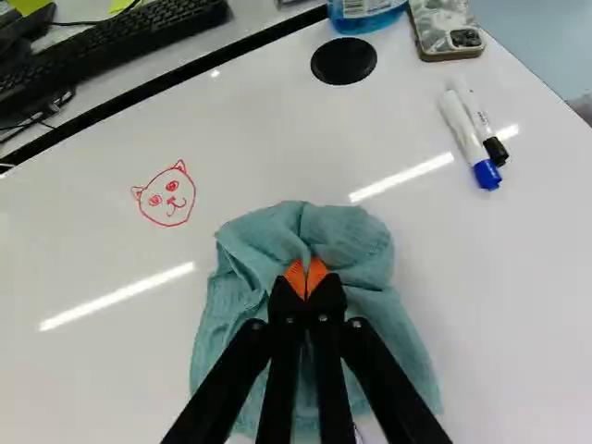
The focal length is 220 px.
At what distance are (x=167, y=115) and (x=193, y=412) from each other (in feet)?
1.204

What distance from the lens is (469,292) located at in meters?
0.197

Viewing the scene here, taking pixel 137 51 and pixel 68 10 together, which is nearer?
pixel 137 51

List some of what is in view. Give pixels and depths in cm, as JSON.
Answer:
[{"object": "towel", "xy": [351, 241], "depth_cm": 18.3}, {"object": "phone", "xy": [446, 28], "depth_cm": 28.3}, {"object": "black disc", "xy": [344, 60], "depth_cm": 30.1}]

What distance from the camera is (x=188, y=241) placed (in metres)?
0.250

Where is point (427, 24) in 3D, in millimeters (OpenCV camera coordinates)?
(166, -279, 289)

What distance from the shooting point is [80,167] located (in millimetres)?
306

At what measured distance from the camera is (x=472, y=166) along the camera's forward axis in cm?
22.5

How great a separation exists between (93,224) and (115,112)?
0.188 m

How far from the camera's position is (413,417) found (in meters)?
0.081

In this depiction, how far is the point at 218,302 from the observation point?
19.9 centimetres

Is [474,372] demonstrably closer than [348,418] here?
No

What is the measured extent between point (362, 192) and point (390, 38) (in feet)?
0.808

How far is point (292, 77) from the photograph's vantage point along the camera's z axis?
0.307 m

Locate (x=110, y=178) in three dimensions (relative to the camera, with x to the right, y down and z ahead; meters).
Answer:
(-0.261, -0.070, 0.293)

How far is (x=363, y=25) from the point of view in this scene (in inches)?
11.90

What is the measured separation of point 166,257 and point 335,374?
8.99 inches
